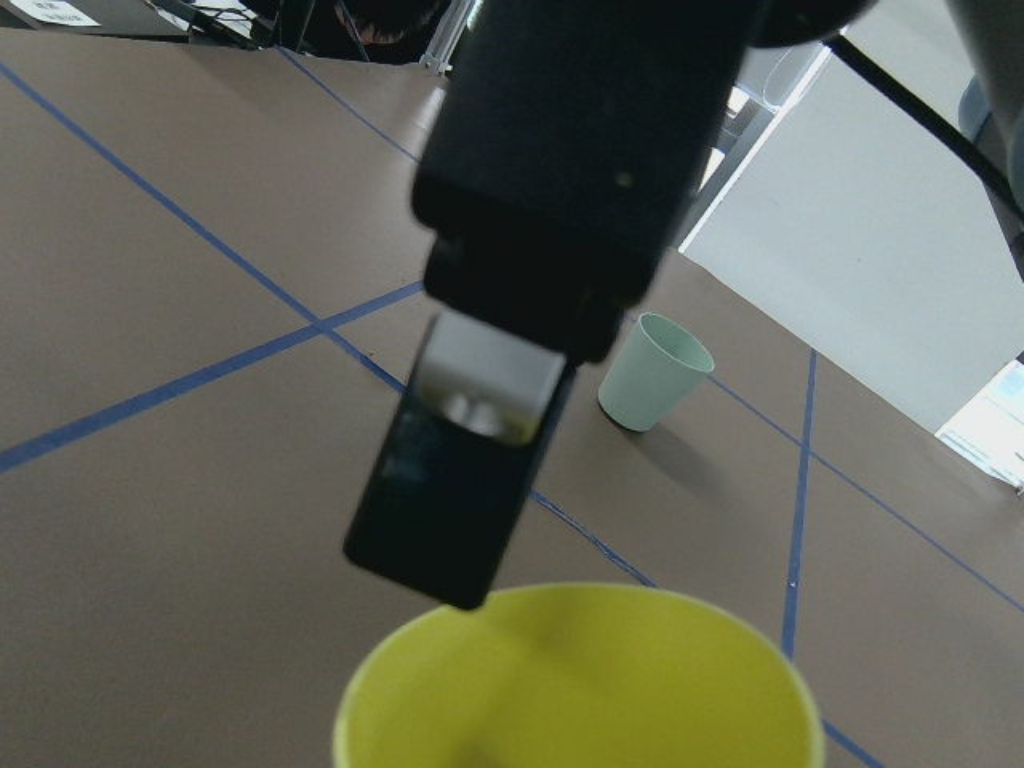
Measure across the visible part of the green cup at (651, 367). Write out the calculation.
Physical size ≈ 10.5 cm
Endpoints: (606, 413), (688, 331)
Size in the image = √((688 − 606)² + (413 − 331)²) = 116 px
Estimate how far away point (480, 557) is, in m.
0.102
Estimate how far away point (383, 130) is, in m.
0.899
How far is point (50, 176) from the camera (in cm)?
50.0
